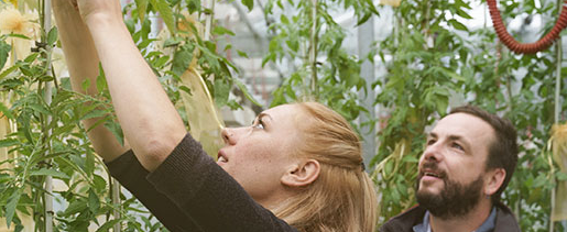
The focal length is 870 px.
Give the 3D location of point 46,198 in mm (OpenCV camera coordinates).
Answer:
(-333, 117, 1196)

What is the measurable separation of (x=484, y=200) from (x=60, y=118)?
5.09ft

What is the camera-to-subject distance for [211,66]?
1.92 meters

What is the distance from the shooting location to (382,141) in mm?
3193

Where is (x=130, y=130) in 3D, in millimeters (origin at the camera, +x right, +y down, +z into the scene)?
(-188, 18, 1056)

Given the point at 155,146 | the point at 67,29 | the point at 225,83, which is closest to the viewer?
the point at 155,146

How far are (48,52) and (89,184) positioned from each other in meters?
0.22

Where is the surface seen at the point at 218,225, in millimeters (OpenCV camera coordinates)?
(-81, 137, 1075)

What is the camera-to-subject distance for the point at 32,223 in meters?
1.73

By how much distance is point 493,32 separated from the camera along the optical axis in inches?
141

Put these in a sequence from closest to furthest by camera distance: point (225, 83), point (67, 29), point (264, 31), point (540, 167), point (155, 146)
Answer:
point (155, 146) → point (67, 29) → point (225, 83) → point (540, 167) → point (264, 31)

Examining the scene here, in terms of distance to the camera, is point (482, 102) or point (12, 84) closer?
point (12, 84)

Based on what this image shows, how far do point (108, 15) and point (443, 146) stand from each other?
5.32ft

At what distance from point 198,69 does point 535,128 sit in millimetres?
1694

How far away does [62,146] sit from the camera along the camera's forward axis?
4.02 feet

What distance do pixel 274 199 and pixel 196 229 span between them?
0.18m

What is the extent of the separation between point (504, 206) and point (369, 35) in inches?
50.8

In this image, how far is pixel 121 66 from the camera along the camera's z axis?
3.47 ft

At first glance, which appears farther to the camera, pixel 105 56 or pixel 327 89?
pixel 327 89

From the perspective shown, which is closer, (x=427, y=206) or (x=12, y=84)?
(x=12, y=84)

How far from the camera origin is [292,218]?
1375 millimetres

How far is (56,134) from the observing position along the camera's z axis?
45.9 inches

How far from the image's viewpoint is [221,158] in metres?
1.41
